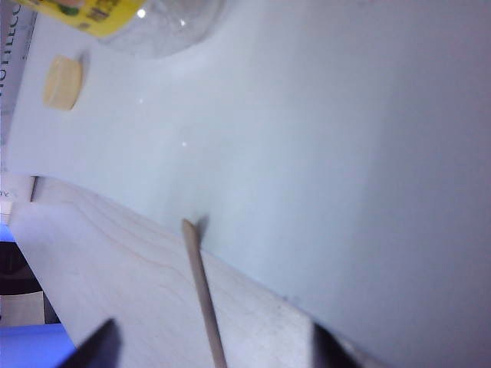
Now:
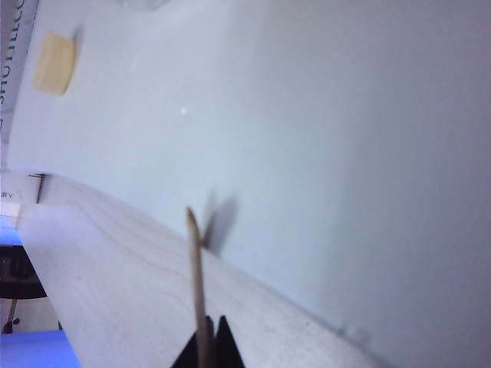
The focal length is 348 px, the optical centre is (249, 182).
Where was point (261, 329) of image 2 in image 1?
[242, 313]
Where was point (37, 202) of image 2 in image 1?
[31, 200]
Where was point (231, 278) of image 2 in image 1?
[218, 272]
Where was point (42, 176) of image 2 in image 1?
[37, 177]
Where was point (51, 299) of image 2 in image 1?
[47, 293]
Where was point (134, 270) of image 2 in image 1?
[131, 265]
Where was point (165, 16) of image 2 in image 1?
[168, 63]
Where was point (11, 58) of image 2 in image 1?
[7, 62]
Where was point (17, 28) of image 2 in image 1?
[13, 33]
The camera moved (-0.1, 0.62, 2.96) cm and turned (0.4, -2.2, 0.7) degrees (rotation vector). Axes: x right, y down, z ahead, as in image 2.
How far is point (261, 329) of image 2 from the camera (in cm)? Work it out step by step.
Match in image 1: (242, 313)
Lens distortion: small
Corrected for the turn = (242, 313) rotated by (-0.4, 2.2, -0.7) degrees = (257, 316)
Parallax in y = 316 - 329 = -13 px
Pixels from centre = 316 - 182 = 134 px
Depth = (focal length * move down - pixels from centre * move ahead) / parallax = (348 * 0.62 - 134 * 2.96) / (-13) = (215.76 - 396.64) / (-13) = -180.88 / (-13) = 13.9 cm
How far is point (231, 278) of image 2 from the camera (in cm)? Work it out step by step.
Match in image 1: (218, 272)
Lens distortion: small
Corrected for the turn = (218, 272) rotated by (-0.4, 2.2, -0.7) degrees = (232, 275)
Parallax in y = 275 - 278 = -3 px, too small to triangulate
Depth by eye: about 15.4 cm
